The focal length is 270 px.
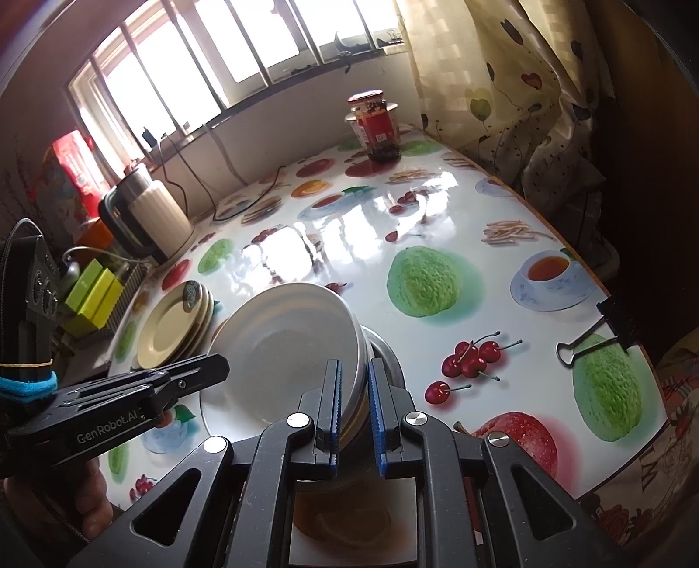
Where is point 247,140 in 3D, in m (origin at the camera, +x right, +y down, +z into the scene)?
(-0.267, -0.415, 0.585)

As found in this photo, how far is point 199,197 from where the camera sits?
66.2 centimetres

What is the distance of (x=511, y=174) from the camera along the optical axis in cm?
44.5

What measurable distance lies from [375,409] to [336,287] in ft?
0.67

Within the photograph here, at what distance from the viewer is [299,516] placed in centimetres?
14.8

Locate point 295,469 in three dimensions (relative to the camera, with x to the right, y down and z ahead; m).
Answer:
(-0.015, 0.048, 0.062)

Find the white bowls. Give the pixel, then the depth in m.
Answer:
[284, 350], 0.163 m

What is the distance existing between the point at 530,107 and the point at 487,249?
44.2 centimetres

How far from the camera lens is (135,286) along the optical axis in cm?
53.8

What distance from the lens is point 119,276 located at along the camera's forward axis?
52.2cm

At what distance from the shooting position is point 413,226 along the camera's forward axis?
0.999 feet

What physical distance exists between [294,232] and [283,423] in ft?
1.14

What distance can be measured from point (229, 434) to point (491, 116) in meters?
0.62

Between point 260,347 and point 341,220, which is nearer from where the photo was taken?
point 260,347

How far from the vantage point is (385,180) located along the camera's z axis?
0.40m

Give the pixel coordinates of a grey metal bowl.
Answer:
(385, 354)

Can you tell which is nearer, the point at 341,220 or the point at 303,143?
the point at 341,220

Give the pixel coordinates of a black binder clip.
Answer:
(612,323)

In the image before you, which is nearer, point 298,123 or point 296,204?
point 296,204

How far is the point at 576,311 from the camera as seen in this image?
0.17 metres
